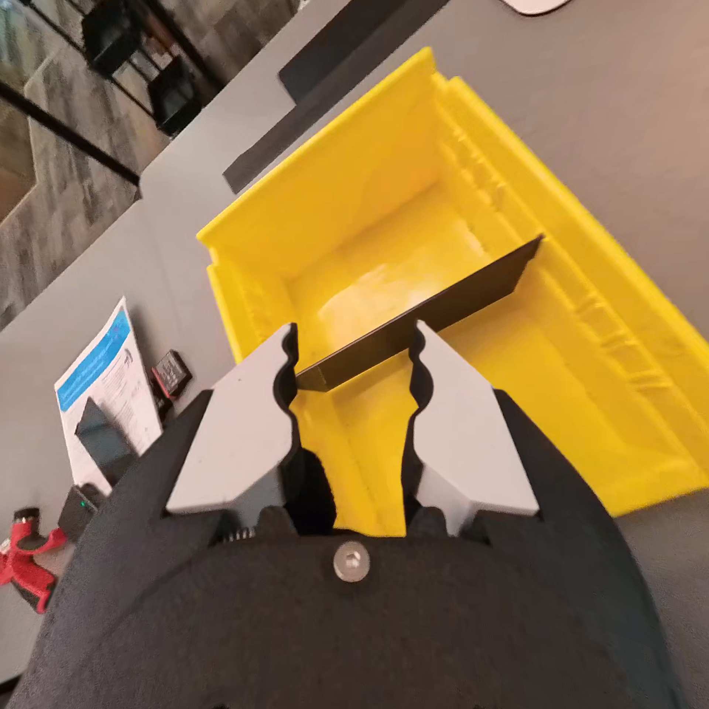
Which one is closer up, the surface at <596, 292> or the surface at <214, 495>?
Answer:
The surface at <214, 495>
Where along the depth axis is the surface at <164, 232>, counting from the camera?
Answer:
43.6 centimetres
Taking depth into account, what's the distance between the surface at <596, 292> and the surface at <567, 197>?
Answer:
5.1 centimetres
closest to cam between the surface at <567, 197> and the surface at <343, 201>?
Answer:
The surface at <567, 197>
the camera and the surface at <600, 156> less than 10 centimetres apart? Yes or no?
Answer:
No
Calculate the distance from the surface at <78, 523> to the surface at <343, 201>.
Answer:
50.5 centimetres
